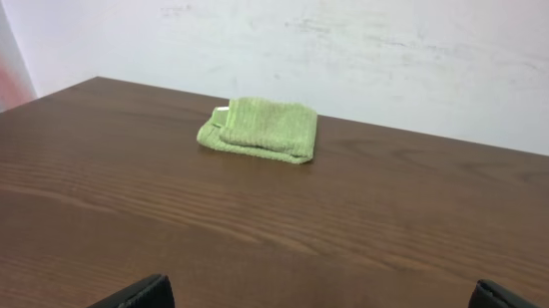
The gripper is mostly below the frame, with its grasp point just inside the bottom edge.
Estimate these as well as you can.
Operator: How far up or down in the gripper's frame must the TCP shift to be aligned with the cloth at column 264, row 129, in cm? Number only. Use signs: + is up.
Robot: -7.2
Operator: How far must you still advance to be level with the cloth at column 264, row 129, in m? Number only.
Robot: 0.396
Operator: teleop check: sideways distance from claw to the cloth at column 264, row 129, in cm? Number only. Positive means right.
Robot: -8.1
